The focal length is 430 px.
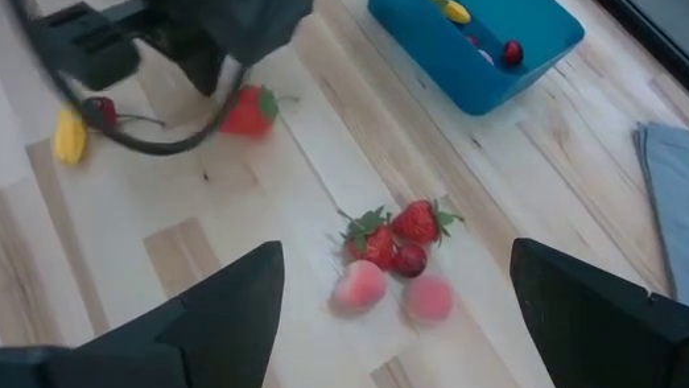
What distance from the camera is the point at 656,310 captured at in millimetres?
66

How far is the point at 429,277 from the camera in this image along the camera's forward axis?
11.87 inches

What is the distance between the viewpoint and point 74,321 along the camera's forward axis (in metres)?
0.263

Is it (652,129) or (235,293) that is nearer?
(235,293)

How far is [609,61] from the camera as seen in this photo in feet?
1.556

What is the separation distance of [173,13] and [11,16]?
7.68 inches

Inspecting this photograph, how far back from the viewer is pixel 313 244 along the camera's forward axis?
0.313m

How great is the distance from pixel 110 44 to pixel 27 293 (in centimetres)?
16.0

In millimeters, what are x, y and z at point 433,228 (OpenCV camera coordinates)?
(65, 25, 309)

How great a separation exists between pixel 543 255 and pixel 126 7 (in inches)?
10.51

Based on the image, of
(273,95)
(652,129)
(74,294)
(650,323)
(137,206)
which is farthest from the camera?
(652,129)

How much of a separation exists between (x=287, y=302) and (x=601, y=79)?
414mm

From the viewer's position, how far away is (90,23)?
0.233m

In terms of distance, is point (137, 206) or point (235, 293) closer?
point (235, 293)

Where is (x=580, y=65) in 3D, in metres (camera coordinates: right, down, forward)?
(0.262, -0.143, 0.461)

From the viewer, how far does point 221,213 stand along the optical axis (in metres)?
0.310

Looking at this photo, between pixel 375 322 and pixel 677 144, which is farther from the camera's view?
pixel 677 144

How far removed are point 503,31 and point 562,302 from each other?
16.75 inches

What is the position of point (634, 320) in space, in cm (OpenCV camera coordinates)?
(4.5, 1.9, 6.5)

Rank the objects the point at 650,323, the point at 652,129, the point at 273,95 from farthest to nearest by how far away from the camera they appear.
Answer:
1. the point at 652,129
2. the point at 273,95
3. the point at 650,323

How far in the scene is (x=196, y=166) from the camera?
32.2cm

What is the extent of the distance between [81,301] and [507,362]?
0.935 feet

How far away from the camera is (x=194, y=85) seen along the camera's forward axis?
0.331 metres
